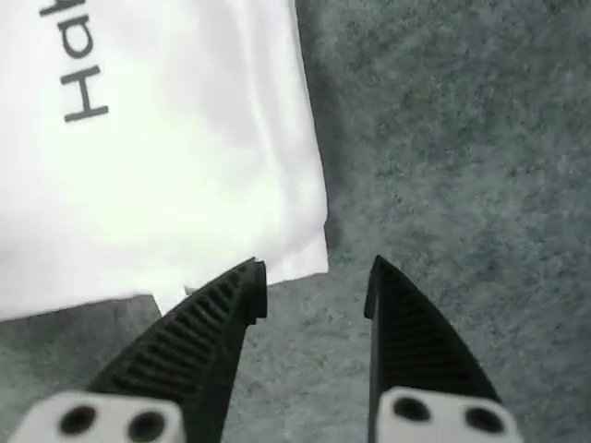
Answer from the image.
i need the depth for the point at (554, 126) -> approximately 14.8 centimeters
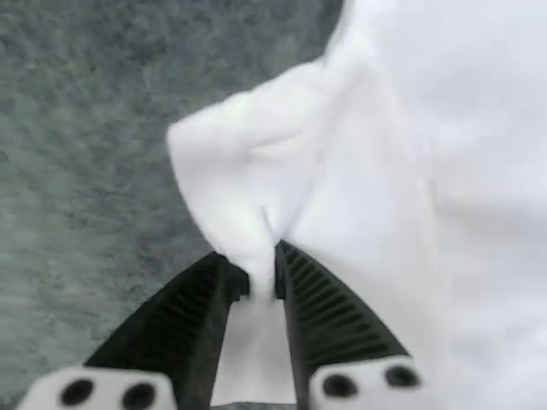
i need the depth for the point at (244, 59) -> approximately 9.6 centimeters
